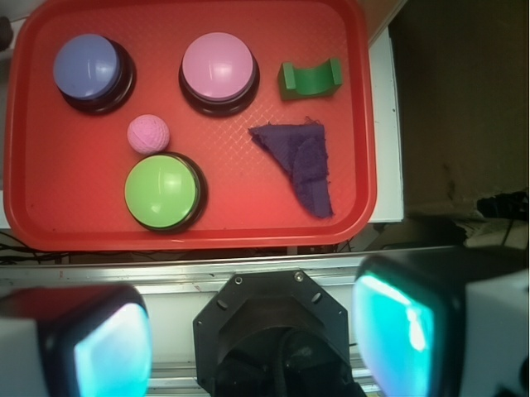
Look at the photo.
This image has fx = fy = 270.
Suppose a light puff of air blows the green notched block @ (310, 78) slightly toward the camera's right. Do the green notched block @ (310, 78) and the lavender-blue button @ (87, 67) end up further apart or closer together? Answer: further apart
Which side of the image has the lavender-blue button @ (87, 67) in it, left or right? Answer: left
